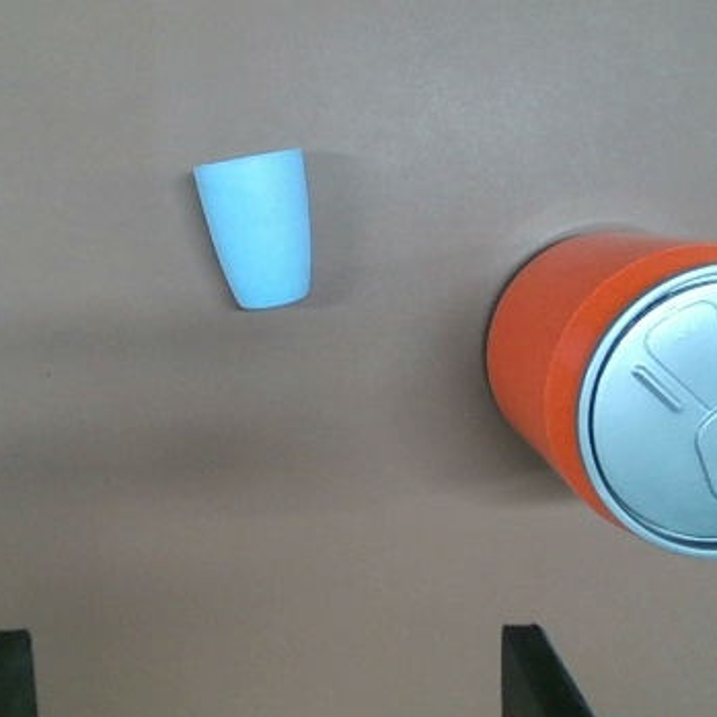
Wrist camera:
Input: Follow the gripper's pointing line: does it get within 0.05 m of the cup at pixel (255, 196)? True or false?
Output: False.
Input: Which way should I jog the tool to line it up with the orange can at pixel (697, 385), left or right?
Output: Right.
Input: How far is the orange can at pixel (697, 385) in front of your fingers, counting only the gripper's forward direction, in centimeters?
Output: Approximately 26.1 cm.
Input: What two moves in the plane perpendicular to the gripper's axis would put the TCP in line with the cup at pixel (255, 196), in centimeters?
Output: 3.0 cm to the left, then 11.8 cm up.
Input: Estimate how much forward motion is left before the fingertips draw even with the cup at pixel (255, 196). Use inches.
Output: Approximately 15.2 in.
